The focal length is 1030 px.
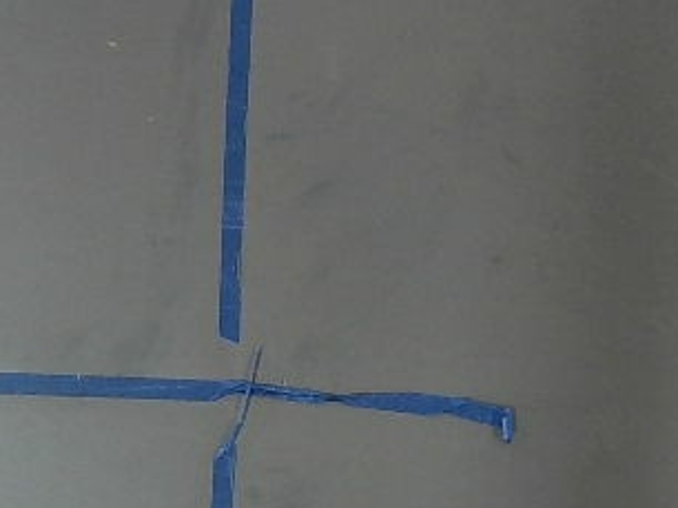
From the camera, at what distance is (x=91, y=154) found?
474 millimetres

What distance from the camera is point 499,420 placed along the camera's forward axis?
491 millimetres

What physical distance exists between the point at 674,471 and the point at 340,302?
177 mm

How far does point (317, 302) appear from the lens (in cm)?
48.3

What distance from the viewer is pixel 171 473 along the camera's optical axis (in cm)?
47.1

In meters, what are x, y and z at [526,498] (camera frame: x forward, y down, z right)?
(0.491, 0.115, 0.088)

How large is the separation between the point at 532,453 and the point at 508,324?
0.06 m

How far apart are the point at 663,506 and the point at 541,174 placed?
0.548ft

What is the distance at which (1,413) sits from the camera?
0.46 metres

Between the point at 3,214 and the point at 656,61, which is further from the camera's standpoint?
the point at 656,61

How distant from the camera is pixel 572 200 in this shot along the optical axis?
0.50 metres

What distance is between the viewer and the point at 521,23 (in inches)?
19.73

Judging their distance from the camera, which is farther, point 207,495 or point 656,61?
point 656,61

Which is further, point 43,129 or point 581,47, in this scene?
point 581,47

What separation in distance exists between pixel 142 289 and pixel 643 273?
0.773ft

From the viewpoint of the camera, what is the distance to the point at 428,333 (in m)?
0.49

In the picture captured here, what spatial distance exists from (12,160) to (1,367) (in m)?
0.10

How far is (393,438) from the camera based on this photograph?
48.4 centimetres

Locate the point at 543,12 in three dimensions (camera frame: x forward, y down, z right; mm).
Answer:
(503, -113, 95)

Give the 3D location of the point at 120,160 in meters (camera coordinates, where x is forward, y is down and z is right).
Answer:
(0.475, -0.043, -0.102)

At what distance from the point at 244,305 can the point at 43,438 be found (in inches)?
4.43
